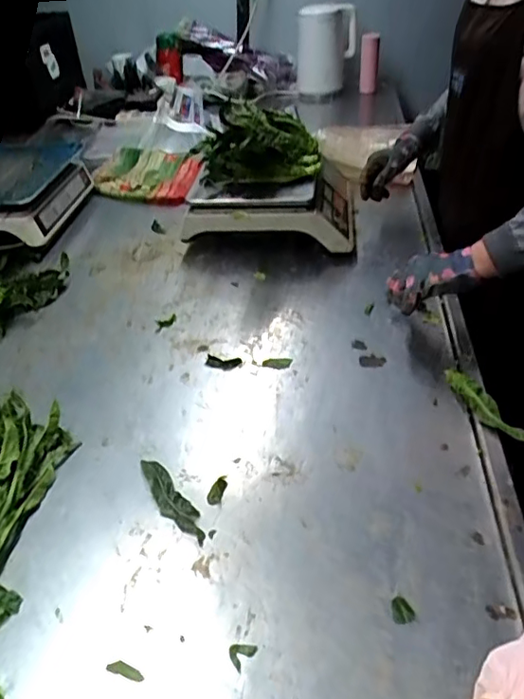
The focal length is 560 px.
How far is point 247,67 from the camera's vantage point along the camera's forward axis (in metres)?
1.895

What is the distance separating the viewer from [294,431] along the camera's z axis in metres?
0.684

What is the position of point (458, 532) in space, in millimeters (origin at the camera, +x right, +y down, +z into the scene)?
(194, 182, 557)

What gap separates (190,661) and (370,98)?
6.391ft

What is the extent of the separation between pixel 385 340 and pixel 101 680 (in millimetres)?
551

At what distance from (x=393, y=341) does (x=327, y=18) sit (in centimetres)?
147.9

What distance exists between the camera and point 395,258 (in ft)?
3.297

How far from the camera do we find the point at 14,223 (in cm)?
104.9

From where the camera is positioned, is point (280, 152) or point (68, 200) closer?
point (280, 152)

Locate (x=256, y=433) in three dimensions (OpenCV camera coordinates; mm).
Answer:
(-7, 102, 684)

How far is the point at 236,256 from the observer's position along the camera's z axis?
3.461 feet

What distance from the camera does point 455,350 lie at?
31.07 inches

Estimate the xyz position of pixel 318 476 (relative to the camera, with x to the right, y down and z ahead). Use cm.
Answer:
(6.4, 14.4, 63.3)

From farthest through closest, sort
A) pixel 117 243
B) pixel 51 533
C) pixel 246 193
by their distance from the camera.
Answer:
pixel 117 243
pixel 246 193
pixel 51 533

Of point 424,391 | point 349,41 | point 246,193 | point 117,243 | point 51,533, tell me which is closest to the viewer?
point 51,533

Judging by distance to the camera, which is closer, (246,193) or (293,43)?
(246,193)

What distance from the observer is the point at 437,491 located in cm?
59.9

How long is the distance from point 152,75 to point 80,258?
119.1 cm

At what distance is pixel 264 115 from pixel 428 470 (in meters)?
0.758

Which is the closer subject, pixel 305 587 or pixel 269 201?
pixel 305 587

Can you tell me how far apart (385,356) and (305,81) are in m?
1.579

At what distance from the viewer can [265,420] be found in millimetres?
699

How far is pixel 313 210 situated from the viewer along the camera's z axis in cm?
97.8
